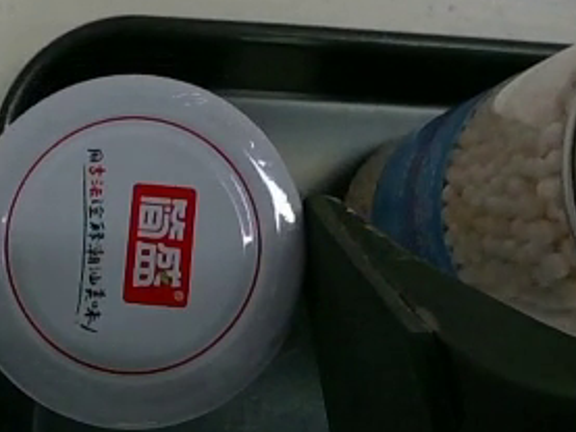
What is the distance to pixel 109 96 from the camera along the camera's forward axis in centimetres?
13.8

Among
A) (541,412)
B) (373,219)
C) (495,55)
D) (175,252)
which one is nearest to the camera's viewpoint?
(541,412)

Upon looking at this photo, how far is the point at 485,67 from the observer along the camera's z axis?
0.245 m

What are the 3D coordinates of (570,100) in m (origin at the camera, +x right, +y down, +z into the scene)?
(0.040, -0.017, 0.123)

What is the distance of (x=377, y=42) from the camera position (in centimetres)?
23.3

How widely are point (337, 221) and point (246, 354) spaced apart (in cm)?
2.8

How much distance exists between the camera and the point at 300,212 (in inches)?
5.71

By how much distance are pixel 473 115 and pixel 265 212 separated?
5.1 centimetres

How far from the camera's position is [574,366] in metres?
0.079

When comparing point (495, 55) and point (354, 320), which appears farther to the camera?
point (495, 55)

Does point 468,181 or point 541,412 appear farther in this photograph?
point 468,181

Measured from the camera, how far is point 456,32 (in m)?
0.264

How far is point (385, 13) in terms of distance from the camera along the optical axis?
0.261m

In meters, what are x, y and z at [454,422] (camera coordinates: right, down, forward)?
(0.015, 0.019, 0.082)

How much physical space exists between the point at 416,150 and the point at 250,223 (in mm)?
65

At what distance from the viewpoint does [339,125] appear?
0.255m

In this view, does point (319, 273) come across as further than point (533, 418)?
Yes

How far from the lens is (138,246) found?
137 mm

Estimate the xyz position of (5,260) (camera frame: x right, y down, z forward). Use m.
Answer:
(-0.048, 0.008, 0.134)

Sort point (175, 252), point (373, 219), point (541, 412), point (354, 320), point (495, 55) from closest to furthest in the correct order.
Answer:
point (541, 412) → point (354, 320) → point (175, 252) → point (373, 219) → point (495, 55)

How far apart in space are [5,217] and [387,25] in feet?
0.528

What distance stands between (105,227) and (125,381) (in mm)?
26

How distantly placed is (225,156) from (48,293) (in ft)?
0.125
